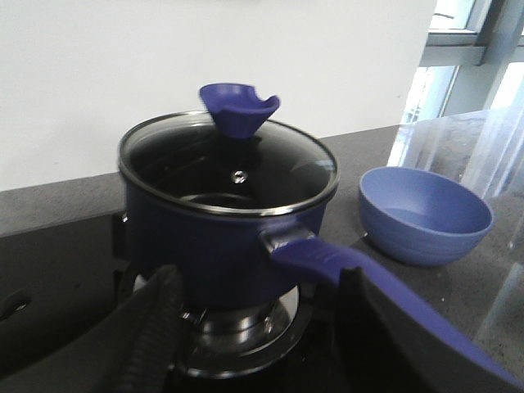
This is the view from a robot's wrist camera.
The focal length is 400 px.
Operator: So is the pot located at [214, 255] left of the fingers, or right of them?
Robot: left
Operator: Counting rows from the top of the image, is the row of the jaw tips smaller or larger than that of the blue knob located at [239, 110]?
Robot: larger
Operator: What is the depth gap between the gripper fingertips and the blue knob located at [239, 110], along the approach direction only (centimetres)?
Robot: 17.6cm
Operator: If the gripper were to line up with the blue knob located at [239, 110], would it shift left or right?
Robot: left
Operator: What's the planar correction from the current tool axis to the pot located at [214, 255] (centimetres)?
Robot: left by 2.9cm / down by 6.3cm
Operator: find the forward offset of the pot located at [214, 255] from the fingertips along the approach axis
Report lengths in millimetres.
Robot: 127mm
